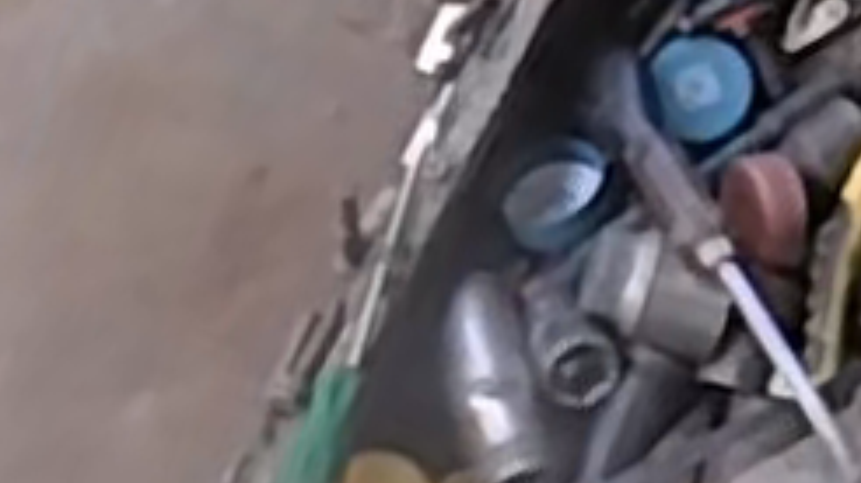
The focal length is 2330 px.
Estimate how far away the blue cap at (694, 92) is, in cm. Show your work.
Endpoints: (701, 32), (701, 151)
Actual size ≈ 4.1 cm
Size in the image = 151 - 32 = 119 px
Depth = focal length × actual size / size in the image = 2330 × 4.1 / 119 = 80.3 cm
